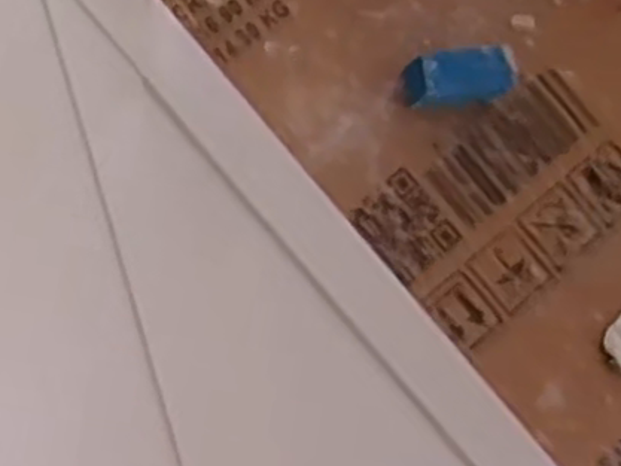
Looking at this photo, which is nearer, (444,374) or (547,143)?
(444,374)

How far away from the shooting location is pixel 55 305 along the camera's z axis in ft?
1.45

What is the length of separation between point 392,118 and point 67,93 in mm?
186

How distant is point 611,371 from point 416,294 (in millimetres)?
119

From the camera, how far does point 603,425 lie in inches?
22.14

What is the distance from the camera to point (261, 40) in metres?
0.55

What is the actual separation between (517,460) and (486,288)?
0.10 m

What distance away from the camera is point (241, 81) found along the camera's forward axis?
0.54 metres

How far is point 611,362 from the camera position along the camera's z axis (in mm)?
571

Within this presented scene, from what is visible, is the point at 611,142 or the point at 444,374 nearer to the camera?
the point at 444,374

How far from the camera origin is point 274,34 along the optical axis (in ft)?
1.81

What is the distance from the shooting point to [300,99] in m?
0.55

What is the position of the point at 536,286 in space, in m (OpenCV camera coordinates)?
(0.122, 0.032, 0.566)

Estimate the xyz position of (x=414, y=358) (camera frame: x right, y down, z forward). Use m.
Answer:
(0.052, 0.066, 0.510)

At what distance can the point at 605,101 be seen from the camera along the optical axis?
1.994ft

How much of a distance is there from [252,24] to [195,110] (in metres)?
0.07

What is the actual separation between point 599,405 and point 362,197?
0.17 meters

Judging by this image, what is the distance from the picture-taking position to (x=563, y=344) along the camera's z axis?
56.7 centimetres

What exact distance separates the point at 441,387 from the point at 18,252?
0.751 feet

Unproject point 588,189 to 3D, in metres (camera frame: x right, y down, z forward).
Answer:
(0.155, -0.022, 0.598)
